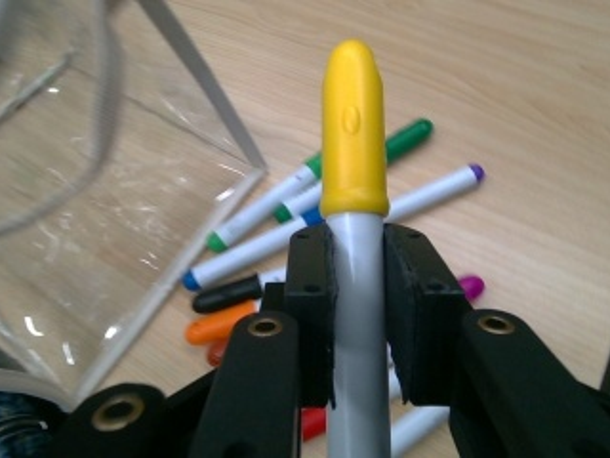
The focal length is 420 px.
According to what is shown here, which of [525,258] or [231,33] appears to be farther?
[231,33]

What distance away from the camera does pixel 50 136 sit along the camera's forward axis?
1.184 feet

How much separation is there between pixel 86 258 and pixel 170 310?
0.079 metres

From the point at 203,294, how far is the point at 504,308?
188 millimetres

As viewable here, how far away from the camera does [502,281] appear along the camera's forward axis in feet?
0.852

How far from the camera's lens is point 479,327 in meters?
0.071

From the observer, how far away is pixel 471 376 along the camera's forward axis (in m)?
0.067

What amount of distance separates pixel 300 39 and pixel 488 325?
14.30 inches

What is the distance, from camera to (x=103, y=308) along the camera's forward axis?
0.285 metres

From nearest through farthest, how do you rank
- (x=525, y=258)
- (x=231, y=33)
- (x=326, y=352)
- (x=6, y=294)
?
(x=326, y=352), (x=525, y=258), (x=6, y=294), (x=231, y=33)

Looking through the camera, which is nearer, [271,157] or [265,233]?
[265,233]

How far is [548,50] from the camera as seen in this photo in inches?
13.37

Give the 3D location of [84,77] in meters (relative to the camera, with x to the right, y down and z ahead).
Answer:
(-0.204, -0.141, 0.389)

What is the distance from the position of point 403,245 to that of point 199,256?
219 millimetres

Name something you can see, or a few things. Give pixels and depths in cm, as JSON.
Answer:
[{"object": "yellow-capped marker", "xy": [353, 163], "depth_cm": 11.7}]

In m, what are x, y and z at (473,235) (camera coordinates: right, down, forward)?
(0.114, 0.004, 0.276)

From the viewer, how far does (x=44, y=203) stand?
33.0 cm

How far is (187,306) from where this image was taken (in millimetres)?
279
